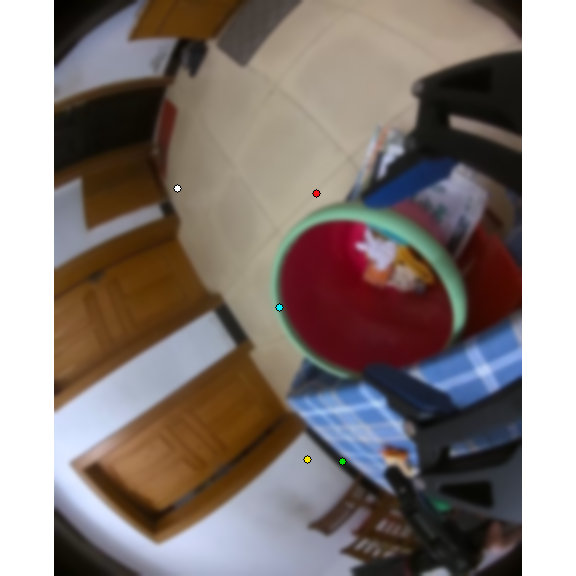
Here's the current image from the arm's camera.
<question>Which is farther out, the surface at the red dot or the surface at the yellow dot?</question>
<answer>the surface at the yellow dot</answer>
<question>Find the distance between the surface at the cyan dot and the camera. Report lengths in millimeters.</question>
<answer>312 millimeters</answer>
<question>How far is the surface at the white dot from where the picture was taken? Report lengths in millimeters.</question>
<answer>1560 millimeters</answer>
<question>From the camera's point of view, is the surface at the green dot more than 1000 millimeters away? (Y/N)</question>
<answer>Y</answer>
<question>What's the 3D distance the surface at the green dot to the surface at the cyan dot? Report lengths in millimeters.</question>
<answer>2378 millimeters</answer>
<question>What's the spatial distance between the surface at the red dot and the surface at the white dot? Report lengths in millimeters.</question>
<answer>1467 millimeters</answer>
